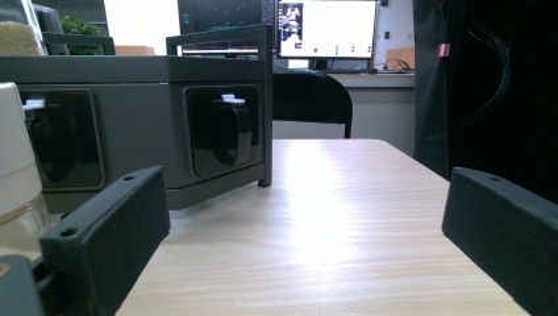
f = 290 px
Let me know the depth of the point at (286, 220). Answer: Roughly 30.5 centimeters
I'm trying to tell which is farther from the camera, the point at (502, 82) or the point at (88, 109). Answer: The point at (502, 82)
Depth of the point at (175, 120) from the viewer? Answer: Roughly 24.4 centimeters
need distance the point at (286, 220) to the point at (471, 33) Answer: Roughly 135.0 centimeters
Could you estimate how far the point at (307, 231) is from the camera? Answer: Roughly 28.5 centimeters
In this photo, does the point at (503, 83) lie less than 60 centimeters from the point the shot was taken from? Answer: No
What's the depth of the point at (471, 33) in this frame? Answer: Roughly 120.5 centimeters
